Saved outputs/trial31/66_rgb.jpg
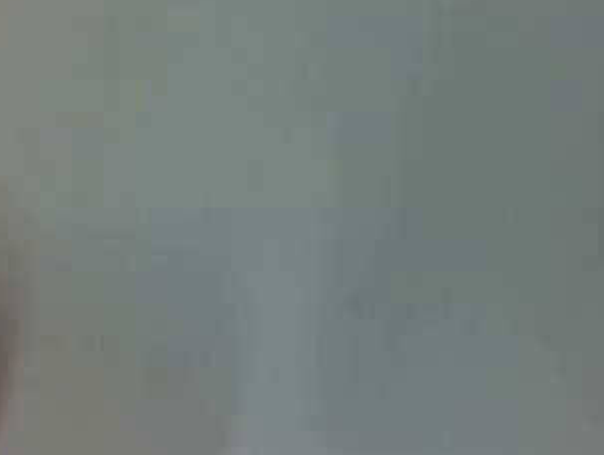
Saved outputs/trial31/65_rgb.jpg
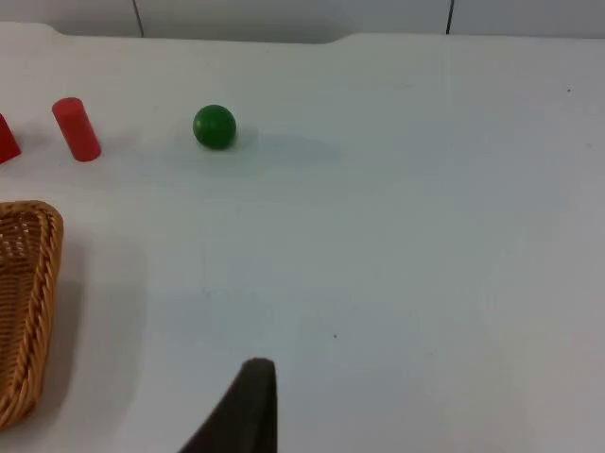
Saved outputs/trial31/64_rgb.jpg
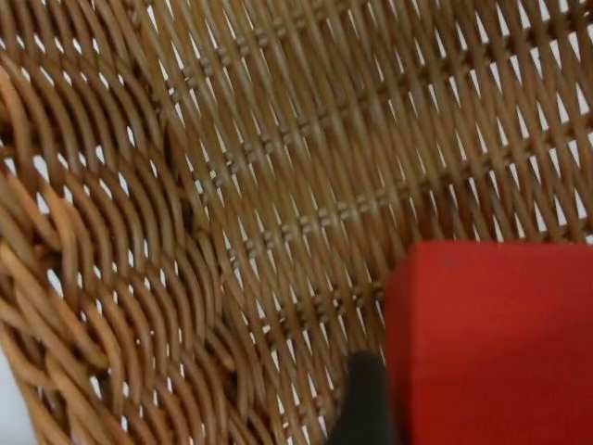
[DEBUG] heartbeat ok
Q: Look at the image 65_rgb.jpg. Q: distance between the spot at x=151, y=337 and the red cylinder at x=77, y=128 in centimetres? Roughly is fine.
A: 24 cm
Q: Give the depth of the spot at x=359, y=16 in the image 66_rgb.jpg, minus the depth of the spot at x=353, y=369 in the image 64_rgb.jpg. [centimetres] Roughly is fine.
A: 31 cm
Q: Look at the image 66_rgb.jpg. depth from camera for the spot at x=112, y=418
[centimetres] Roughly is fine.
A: 40 cm
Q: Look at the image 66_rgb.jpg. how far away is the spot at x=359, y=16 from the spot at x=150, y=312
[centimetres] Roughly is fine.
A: 12 cm
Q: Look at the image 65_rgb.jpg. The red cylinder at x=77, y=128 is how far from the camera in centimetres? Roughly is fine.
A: 57 cm
